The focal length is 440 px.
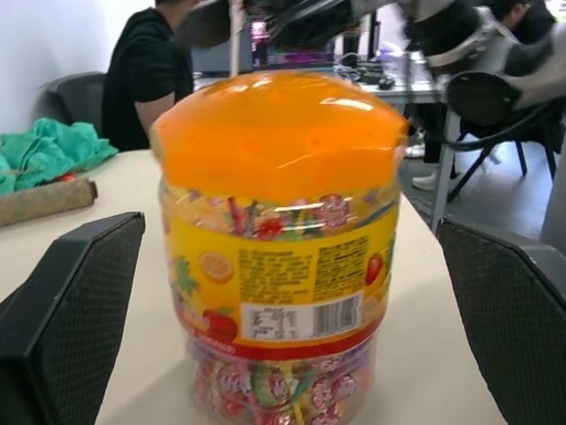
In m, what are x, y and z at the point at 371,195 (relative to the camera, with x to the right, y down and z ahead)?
(0.039, -0.008, 0.196)

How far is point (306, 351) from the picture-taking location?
0.221 metres

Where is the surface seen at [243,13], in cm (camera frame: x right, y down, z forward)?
(-2.3, -11.3, 24.5)

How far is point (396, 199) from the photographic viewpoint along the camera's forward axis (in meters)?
0.214

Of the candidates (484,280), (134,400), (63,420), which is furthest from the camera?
(134,400)

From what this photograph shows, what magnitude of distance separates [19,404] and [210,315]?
0.166 m

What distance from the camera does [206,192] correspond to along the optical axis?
0.188 meters

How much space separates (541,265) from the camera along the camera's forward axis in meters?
0.072

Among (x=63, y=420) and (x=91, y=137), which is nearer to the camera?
(x=63, y=420)

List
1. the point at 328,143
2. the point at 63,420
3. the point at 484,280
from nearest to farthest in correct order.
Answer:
the point at 63,420 → the point at 484,280 → the point at 328,143

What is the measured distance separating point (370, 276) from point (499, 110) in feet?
0.895

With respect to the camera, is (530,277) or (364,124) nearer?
(530,277)

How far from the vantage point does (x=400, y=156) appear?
20.0 cm

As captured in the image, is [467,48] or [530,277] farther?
[467,48]

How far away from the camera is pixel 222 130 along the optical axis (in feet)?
0.597

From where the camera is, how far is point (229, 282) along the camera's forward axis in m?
0.205

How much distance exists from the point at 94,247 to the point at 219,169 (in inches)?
4.33

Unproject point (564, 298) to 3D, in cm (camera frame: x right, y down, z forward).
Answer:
(4.1, 1.2, 6.6)

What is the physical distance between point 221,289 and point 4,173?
56.5 cm

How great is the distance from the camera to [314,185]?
0.179 metres

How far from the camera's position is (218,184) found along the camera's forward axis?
184 millimetres

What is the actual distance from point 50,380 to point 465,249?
80mm
